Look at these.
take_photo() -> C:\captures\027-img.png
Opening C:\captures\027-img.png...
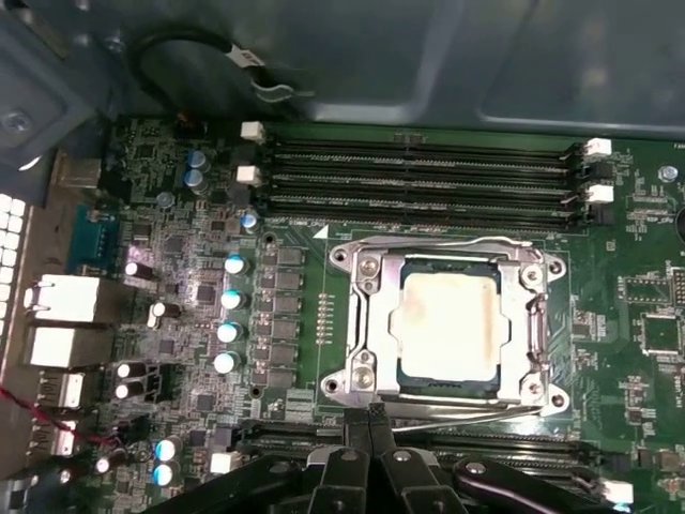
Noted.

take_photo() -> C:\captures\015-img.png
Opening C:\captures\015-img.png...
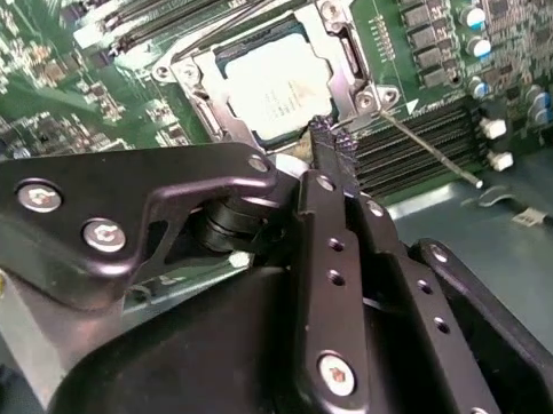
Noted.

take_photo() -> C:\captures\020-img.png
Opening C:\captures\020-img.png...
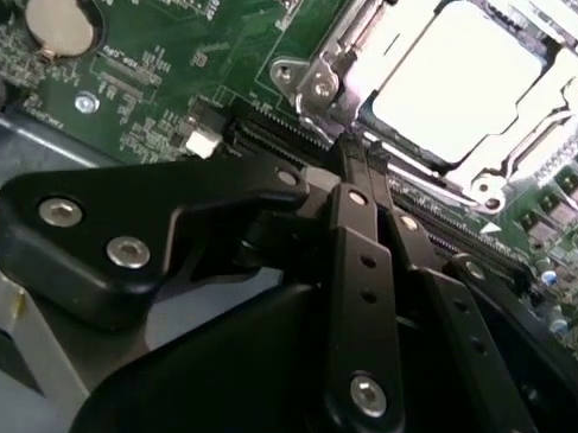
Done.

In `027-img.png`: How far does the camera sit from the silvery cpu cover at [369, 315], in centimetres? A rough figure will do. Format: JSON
{"result_cm": 18}
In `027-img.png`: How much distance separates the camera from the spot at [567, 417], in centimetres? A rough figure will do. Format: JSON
{"result_cm": 17}
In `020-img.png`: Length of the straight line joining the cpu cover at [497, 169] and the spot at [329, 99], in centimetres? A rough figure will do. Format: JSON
{"result_cm": 7}
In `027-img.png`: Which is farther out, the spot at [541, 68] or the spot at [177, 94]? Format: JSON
{"result": "spot at [177, 94]"}
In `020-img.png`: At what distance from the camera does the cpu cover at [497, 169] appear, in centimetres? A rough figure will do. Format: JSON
{"result_cm": 17}
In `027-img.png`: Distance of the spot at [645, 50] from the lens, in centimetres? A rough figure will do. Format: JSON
{"result_cm": 14}
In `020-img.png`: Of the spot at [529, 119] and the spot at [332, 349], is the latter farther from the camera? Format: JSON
{"result": false}
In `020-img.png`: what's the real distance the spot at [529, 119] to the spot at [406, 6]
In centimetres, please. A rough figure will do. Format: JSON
{"result_cm": 6}
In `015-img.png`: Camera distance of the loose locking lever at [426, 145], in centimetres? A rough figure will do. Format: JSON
{"result_cm": 23}
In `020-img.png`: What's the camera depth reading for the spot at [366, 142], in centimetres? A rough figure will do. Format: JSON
{"result_cm": 16}
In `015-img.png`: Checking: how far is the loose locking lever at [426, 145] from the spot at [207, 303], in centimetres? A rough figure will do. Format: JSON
{"result_cm": 19}
